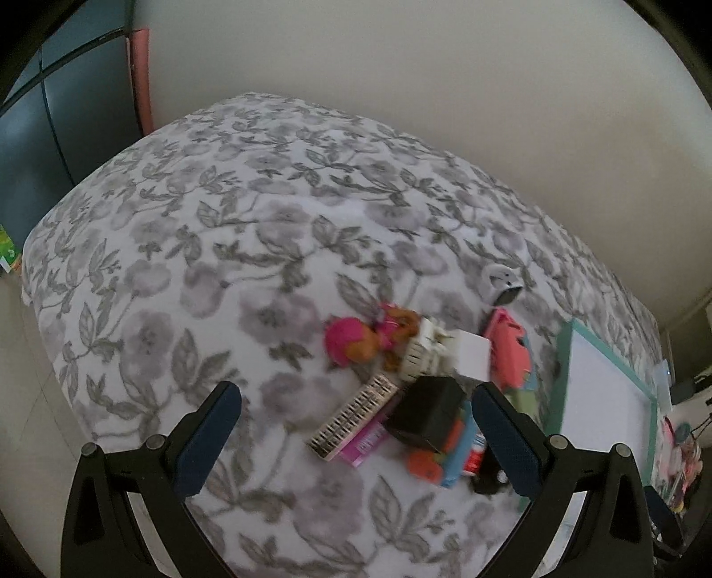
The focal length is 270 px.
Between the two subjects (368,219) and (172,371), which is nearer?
(172,371)

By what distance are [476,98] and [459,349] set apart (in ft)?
1.60

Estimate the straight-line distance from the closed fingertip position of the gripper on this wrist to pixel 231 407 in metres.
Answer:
0.06

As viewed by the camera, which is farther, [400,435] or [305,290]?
[305,290]

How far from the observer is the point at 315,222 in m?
0.29

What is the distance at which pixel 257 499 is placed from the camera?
5.95 inches

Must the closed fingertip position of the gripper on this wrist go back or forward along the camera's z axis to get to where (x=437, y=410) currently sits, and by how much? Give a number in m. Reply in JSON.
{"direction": "forward", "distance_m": 0.034}

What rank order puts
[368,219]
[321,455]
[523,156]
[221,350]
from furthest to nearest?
[523,156] → [368,219] → [221,350] → [321,455]

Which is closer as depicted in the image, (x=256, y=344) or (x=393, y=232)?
(x=256, y=344)

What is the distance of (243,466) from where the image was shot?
0.16 metres

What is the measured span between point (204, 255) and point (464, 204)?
0.35 m

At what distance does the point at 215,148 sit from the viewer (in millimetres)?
359

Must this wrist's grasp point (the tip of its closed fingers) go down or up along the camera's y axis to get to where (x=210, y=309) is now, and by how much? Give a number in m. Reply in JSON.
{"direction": "up", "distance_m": 0.032}

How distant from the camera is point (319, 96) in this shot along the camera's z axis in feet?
1.69

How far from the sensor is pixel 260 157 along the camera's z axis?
355 mm

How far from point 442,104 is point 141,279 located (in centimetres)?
58.2

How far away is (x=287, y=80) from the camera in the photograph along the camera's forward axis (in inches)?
20.04

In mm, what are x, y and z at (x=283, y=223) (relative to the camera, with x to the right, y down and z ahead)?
(-79, -90, 284)

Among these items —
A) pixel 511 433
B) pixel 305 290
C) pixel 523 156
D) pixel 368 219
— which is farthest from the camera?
pixel 523 156

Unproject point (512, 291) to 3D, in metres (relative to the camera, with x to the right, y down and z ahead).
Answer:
(0.170, -0.016, 0.259)

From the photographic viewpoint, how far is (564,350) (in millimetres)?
239

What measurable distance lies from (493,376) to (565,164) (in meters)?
0.47

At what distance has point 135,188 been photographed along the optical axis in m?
0.29

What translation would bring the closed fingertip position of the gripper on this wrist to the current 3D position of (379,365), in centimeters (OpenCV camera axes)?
(2.1, 1.5, 9.1)

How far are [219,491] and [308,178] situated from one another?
364 mm

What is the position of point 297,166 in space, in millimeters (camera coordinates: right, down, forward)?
(-82, -201, 352)

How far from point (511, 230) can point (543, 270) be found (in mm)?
76
